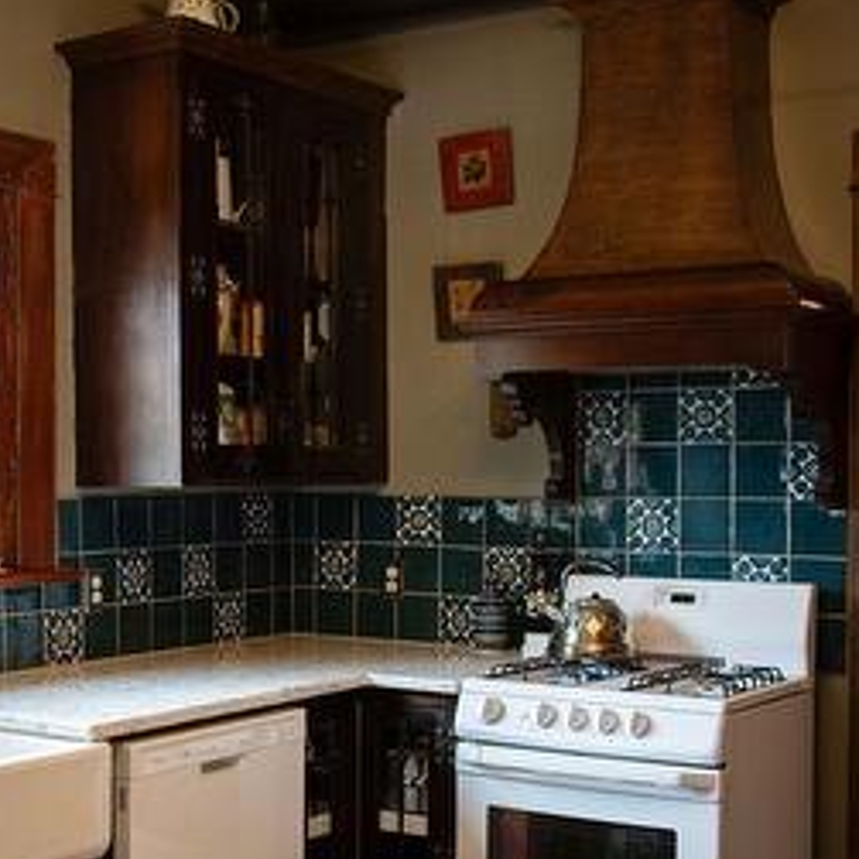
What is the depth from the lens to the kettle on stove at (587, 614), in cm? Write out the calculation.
Edge pixels: (585, 558), (585, 660)
Actual size across the line of sight ≈ 25.6 cm
Size in pixels = 660 - 558 = 102 px
Focal length ≈ 1630 px
Distance = focal length * actual size / size in pixels = 1630 * 25.6 / 102 = 409.1 cm
